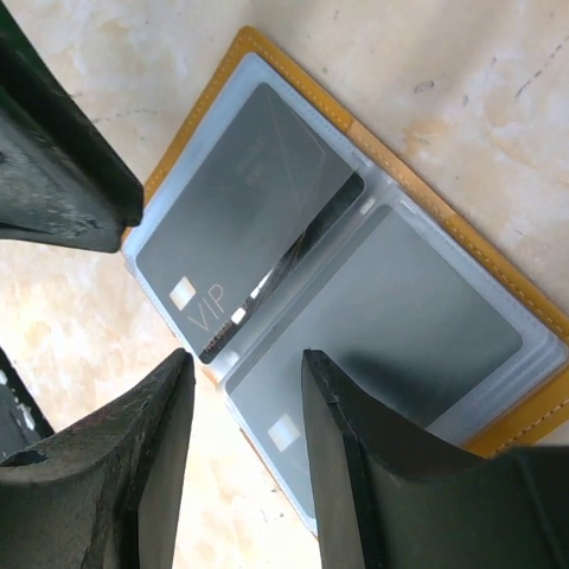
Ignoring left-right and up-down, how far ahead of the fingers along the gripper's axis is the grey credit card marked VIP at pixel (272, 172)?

2.4 in forward.

